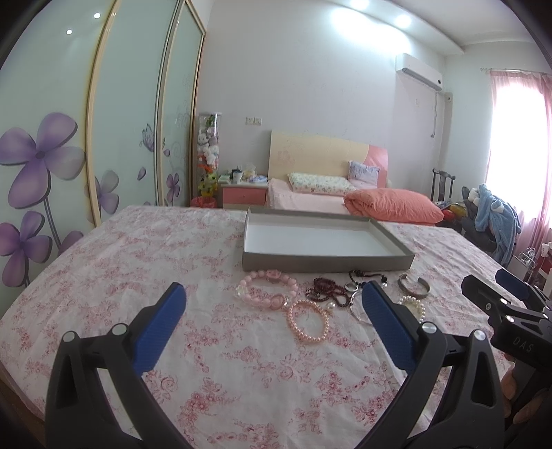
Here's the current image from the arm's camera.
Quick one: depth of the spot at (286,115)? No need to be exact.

About 213 cm.

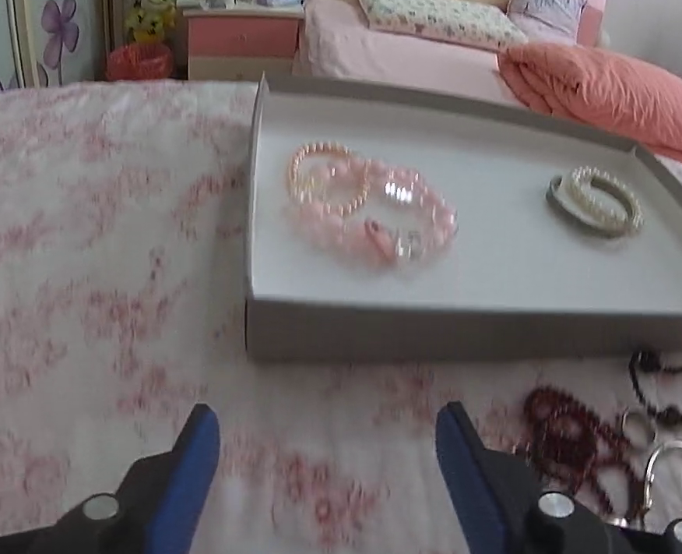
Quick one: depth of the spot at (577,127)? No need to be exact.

About 35 cm.

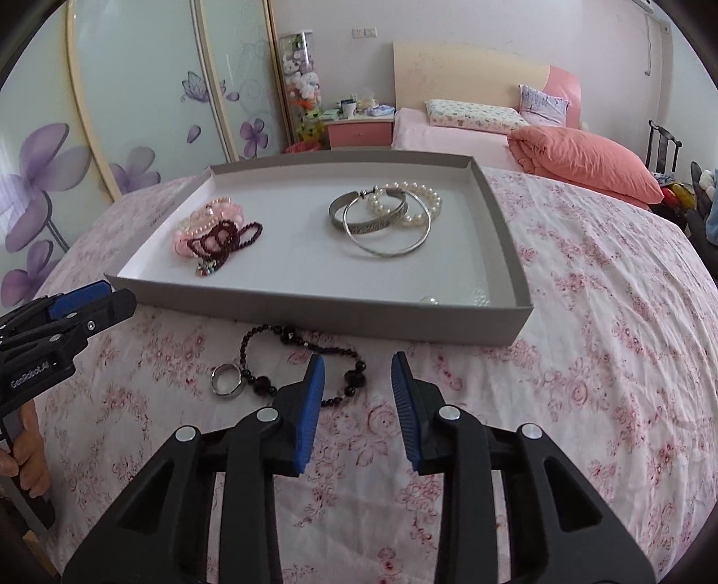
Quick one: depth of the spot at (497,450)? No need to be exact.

About 6 cm.

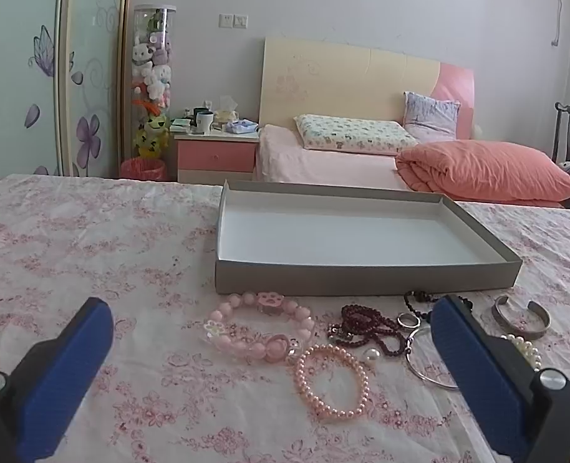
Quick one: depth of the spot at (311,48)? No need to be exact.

About 212 cm.

